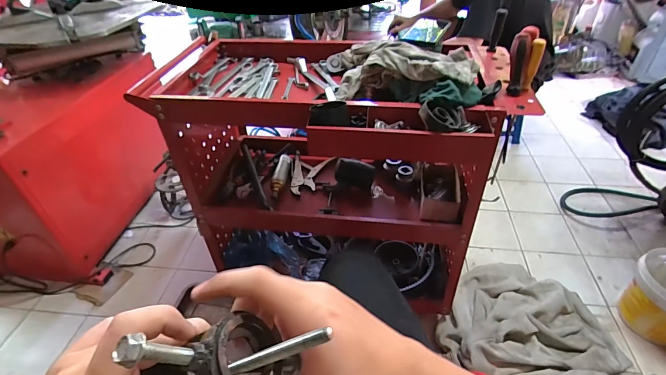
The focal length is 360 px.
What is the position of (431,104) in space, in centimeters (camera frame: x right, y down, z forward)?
(15.8, -13.2, 57.9)

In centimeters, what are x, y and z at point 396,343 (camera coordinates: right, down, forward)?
(4.1, 10.1, 23.7)

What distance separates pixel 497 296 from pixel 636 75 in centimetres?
140.6

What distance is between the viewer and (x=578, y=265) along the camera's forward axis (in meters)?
1.15

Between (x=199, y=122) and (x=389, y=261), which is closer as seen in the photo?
(x=199, y=122)

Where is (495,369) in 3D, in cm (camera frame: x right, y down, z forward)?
(37.9, 42.4, 84.7)

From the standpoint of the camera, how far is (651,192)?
1.20 meters

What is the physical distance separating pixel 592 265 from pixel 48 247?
5.568 ft

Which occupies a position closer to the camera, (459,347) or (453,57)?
(453,57)

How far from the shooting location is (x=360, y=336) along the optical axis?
0.723 feet

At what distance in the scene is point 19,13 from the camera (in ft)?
3.68

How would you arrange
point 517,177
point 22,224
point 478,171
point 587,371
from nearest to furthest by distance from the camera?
point 478,171 → point 587,371 → point 22,224 → point 517,177

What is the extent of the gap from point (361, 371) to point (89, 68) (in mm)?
1425

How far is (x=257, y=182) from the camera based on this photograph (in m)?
0.98

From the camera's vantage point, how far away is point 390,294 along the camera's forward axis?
0.57 meters

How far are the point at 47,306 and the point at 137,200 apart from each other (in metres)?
0.42

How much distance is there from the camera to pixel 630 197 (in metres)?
1.24

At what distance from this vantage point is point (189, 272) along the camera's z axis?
3.845 feet

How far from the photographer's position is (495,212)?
52.29 inches

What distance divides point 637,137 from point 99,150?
5.298 feet

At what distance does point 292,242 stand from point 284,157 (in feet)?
0.88

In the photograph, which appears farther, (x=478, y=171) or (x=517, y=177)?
(x=517, y=177)

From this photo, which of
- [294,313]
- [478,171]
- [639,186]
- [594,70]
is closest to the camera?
[294,313]
